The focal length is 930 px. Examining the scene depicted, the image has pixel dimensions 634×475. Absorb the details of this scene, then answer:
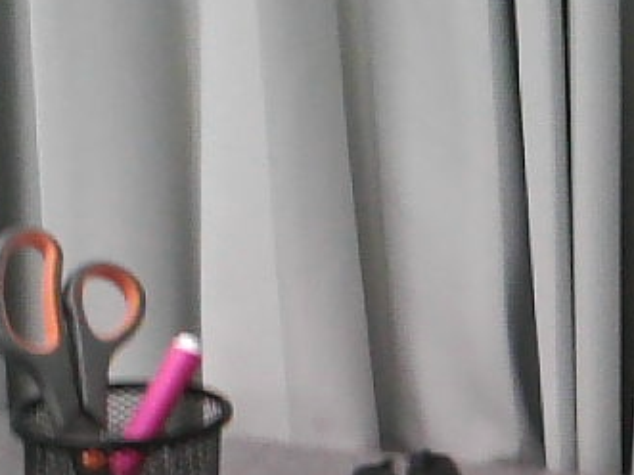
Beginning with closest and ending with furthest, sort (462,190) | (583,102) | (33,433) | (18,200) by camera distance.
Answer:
1. (33,433)
2. (583,102)
3. (462,190)
4. (18,200)

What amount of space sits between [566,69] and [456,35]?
7.7 centimetres

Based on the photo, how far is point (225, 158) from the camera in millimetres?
656

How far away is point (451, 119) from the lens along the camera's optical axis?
2.081 ft

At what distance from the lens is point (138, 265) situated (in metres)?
0.701

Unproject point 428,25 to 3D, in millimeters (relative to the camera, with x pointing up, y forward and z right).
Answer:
(142, 635, 75)

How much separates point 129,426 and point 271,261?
0.221 meters

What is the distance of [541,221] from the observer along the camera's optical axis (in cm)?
60.4

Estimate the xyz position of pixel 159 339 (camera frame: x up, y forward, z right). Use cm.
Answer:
(-7.7, 71.1, -11.6)

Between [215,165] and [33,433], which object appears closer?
[33,433]

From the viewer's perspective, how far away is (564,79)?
59.5 centimetres

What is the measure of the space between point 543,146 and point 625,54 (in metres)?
0.081

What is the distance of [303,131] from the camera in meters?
0.631

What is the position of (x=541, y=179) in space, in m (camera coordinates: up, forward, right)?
(0.038, 0.601, 0.145)

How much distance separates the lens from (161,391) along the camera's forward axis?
0.442 meters

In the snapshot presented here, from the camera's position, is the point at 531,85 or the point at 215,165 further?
the point at 215,165

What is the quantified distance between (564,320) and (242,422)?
0.241m

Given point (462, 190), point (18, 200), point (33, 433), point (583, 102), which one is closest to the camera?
point (33, 433)

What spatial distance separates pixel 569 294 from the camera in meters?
0.609

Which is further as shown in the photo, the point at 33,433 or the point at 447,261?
the point at 447,261

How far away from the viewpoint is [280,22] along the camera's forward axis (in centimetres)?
62.3

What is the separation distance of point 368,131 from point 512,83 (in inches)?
4.23

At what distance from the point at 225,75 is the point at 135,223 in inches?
5.15
